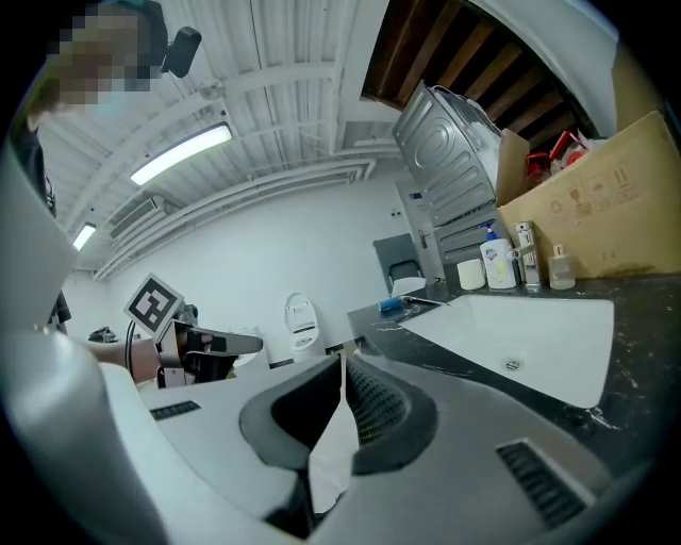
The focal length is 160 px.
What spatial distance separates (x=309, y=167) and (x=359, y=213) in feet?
3.425

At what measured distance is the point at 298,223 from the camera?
2399mm

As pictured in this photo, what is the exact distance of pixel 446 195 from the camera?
81.0 centimetres

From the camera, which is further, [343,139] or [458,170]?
[343,139]

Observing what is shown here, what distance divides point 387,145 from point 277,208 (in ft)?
6.433

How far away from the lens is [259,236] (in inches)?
91.23

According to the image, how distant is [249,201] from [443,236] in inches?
104.86

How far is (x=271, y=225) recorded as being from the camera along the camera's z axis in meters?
2.352

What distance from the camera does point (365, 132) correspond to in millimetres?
1797

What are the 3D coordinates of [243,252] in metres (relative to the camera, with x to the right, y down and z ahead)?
(-1.545, -0.341, 2.272)

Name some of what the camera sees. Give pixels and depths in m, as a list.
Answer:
- squeegee (397, 304): 0.606 m

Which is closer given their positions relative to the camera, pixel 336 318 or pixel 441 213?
pixel 441 213

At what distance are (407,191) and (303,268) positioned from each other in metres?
2.361

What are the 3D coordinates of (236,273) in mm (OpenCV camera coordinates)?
(-1631, -25, 2235)

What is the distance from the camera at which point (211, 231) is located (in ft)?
7.355

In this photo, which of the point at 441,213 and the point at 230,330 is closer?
the point at 441,213

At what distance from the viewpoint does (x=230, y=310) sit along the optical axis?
2.180 metres

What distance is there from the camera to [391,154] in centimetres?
220.9
